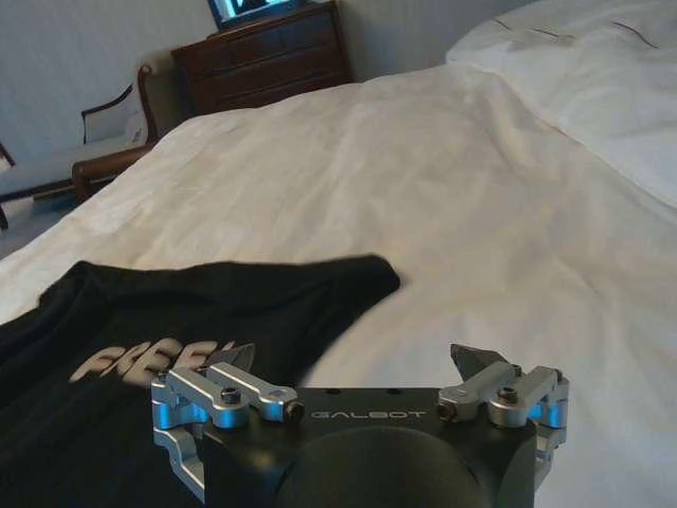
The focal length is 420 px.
How far from the camera would you say the spot at pixel (x=363, y=36) is? A rough figure will do.
Answer: 309 centimetres
How far from the camera would you say the spot at pixel (x=626, y=33) is? A rough figure will do.
Answer: 63 centimetres
How far from the camera would you say the spot at pixel (x=621, y=423) is? A rough figure will do.
Answer: 24 centimetres
How far from the camera would you say the spot at pixel (x=597, y=478) is? A rough figure will do.
Answer: 23 centimetres
How far from the camera would you say the spot at pixel (x=415, y=87) is? A rough figure will do.
Answer: 111 centimetres
How far from the camera would you say the spot at pixel (x=36, y=116) is? A rough figure will do.
Answer: 360 centimetres
Camera-to-spot at pixel (x=26, y=151) range? A rough figure will do.
Answer: 378 centimetres
